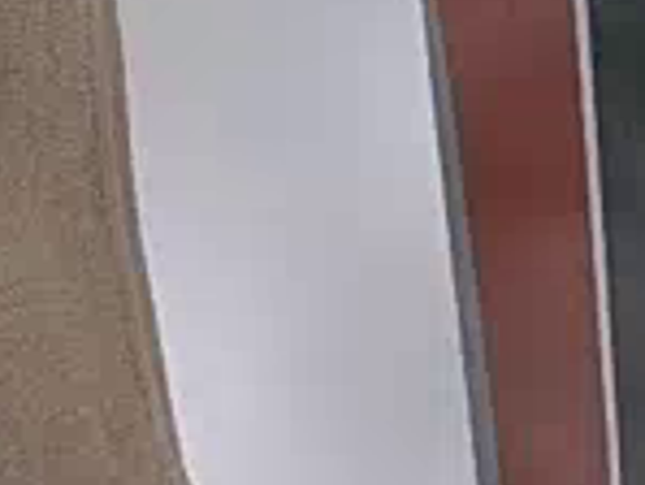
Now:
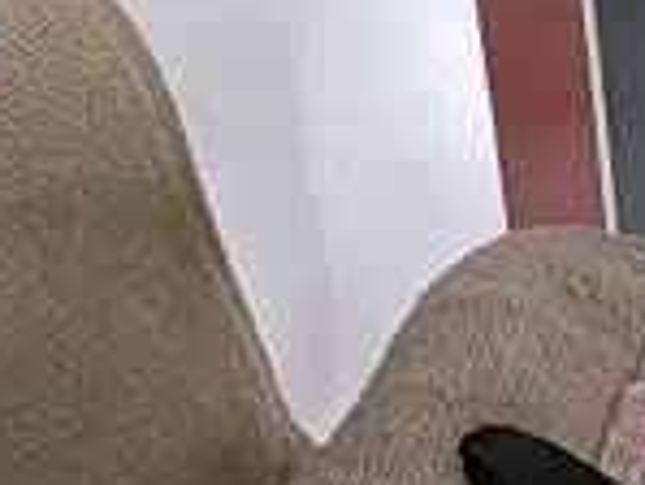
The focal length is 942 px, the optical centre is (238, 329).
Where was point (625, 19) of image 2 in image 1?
[624, 127]
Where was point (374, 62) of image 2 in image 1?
[324, 162]
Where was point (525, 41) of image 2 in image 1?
[525, 142]
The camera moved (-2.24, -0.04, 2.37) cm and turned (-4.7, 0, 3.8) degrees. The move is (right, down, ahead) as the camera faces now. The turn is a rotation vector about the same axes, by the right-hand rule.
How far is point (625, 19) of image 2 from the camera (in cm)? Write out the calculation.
Match in image 1: (624, 127)
Lens distortion: small
Corrected for the turn = (624, 127) rotated by (4.7, 0, -3.8) degrees = (616, 19)
Shift in x = 616 - 625 = -9 px, too small to triangulate
Depth by eye: about 315.9 cm
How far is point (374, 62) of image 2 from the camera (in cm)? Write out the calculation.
Match in image 1: (324, 162)
Lens distortion: small
Corrected for the turn = (324, 162) rotated by (4.7, 0, -3.8) degrees = (312, 76)
Shift in x = 312 - 374 = -62 px
Pixels from centre = 312 - 238 = 74 px
Depth = (focal length * move right - pixels from centre * move ahead) / shift = (942 * (-2.24) - 74 * 2.37) / (-62) = (-2110.08 - 175.38) / (-62) = -2285.46 / (-62) = 36.9 cm
